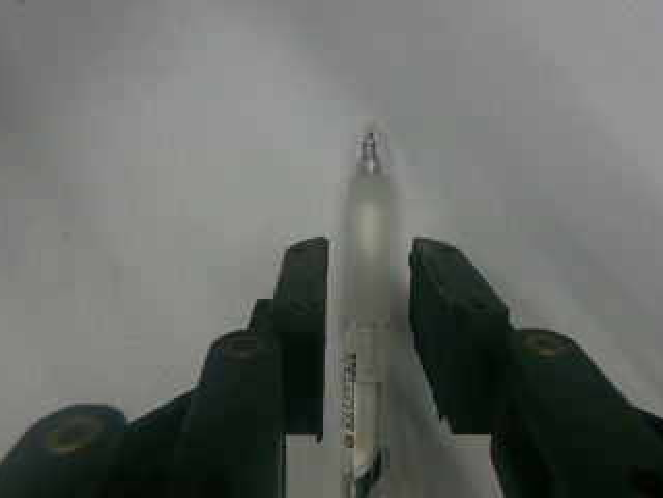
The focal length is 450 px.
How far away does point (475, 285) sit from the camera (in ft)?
0.261

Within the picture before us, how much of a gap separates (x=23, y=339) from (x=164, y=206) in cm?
5.9

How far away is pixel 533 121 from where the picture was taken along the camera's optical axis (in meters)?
0.126

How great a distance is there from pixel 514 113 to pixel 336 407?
9.3 centimetres

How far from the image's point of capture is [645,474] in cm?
4.7

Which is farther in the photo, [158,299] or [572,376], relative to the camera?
[158,299]

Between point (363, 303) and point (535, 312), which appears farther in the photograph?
point (535, 312)

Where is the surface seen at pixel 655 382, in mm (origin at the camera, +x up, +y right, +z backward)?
(-33, 81, -112)

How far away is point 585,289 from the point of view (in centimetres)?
11.7

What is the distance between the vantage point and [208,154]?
0.448 feet

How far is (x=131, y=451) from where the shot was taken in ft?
0.184

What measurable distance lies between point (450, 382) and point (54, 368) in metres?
0.118

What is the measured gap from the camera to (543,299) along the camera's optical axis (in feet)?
0.388

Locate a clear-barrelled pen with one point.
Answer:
(367, 223)

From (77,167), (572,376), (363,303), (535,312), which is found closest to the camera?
(572,376)

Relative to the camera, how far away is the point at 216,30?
0.143 meters

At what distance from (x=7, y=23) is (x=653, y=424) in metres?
0.208

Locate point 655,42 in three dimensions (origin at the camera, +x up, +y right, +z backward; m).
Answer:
(0.057, 0.090, -0.125)
